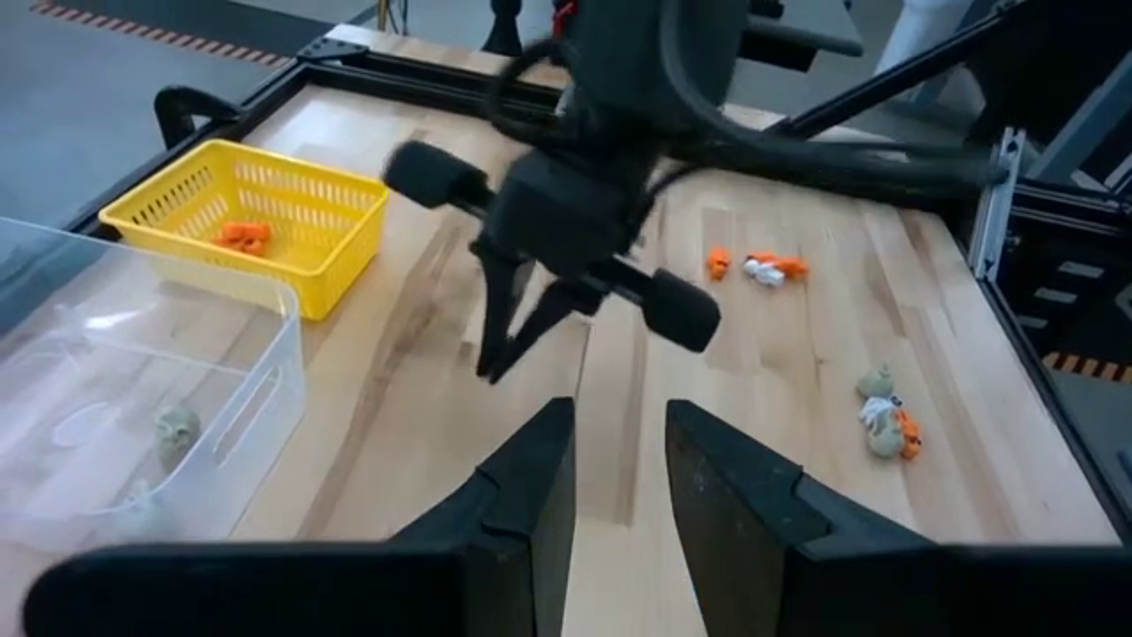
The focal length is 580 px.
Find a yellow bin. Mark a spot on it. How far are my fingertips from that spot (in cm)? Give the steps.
Where the fingertips would meet: at (624, 424), depth ≈ 11.0 cm
Yellow bin: at (234, 183), depth ≈ 45.0 cm
Ahead = object depth - fingertip depth = 45.0 - 11.0 = 34.0 cm
Right of the fingertips ≈ -27.7 cm
Down from the fingertips ≈ -13.0 cm
Distance = √(ahead² + right² + down²) = √(34.0² + (-27.7)² + (-13.0)²) = 45.7 cm
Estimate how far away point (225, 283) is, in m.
0.39
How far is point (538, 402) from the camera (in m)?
0.38
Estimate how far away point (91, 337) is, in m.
0.36
